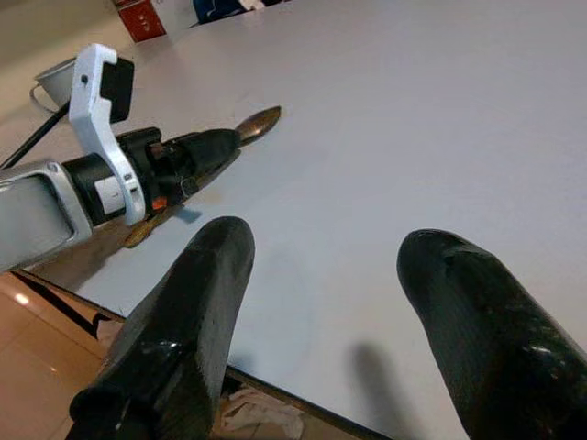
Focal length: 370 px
Tell me whether the spot at <564, 267> is closer to the camera than the spot at <16, 187>. -> Yes
Which one is farther, camera-wise: the spot at <100, 214> or the spot at <473, 422>? -> The spot at <100, 214>
Let me know the depth of the spot at <344, 199>. -> About 23.2 cm
Calculate the distance from the spot at <564, 267> to the spot at <369, 173>. -> About 11.9 cm
How far would I have to move to get from the spot at <473, 422> to the spot at <16, 187> in a straight line? -> About 23.2 cm
